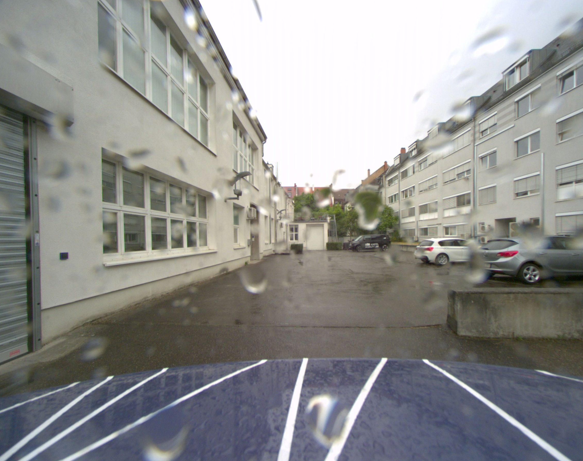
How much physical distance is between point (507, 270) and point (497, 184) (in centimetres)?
1725

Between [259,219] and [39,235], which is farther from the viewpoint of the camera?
[259,219]

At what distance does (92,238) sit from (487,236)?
26.0 meters

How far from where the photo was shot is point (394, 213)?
3952cm

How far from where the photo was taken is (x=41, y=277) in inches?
139

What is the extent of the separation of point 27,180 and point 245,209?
932 centimetres

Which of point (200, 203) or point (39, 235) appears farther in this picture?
point (200, 203)

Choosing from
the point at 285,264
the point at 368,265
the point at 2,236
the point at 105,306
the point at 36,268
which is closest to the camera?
the point at 2,236

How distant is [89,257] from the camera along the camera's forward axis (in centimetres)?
423

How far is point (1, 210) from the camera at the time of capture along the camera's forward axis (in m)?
3.15

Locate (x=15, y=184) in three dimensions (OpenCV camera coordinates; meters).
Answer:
(-3.56, -0.58, 3.31)

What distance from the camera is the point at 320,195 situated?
213 ft

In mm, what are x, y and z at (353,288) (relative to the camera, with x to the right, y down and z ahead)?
(2044, 1897, 7420)

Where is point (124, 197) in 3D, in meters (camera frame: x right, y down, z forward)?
(-5.29, -1.04, 7.91)

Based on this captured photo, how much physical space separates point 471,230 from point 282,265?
20.0 m

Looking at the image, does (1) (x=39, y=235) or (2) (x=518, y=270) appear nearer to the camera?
(1) (x=39, y=235)

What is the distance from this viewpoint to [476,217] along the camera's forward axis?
2112cm

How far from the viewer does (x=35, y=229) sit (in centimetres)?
352

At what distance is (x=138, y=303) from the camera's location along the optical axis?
5.30 meters

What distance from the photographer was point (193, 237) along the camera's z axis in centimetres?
1020

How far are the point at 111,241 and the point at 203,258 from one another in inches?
126

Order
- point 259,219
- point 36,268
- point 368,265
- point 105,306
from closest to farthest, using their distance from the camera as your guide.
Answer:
point 36,268, point 105,306, point 368,265, point 259,219

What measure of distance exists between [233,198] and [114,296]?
6.93 m
